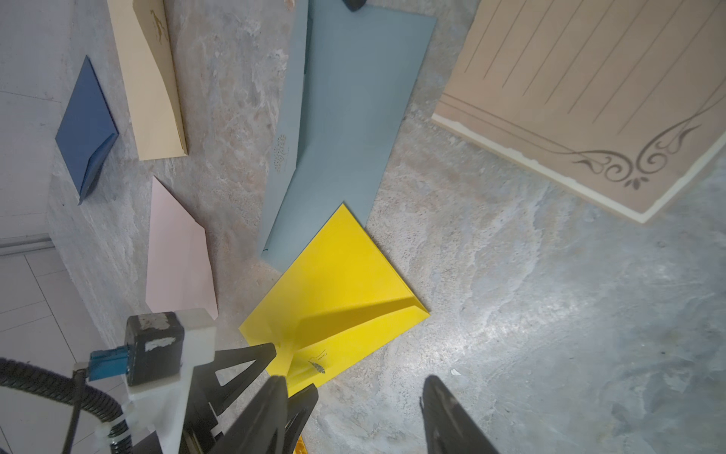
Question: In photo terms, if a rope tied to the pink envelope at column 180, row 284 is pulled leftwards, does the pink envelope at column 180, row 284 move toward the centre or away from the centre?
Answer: Away from the centre

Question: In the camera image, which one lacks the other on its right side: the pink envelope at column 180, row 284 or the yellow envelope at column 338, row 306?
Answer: The yellow envelope

